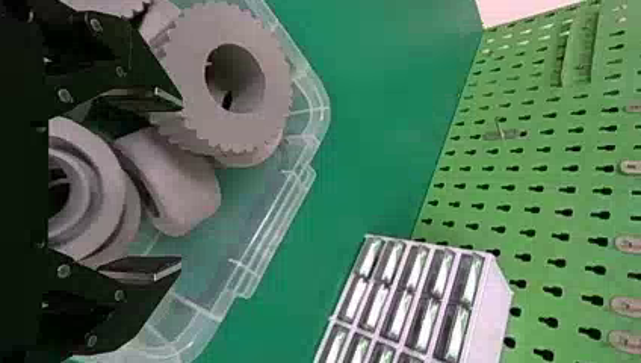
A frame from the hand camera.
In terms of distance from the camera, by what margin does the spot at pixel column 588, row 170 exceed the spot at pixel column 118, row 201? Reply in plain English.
About 37.2cm further away.
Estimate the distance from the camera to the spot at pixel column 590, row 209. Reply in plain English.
Somewhere near 55.8cm.
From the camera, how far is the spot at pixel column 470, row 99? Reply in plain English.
Roughly 88.1cm from the viewpoint.
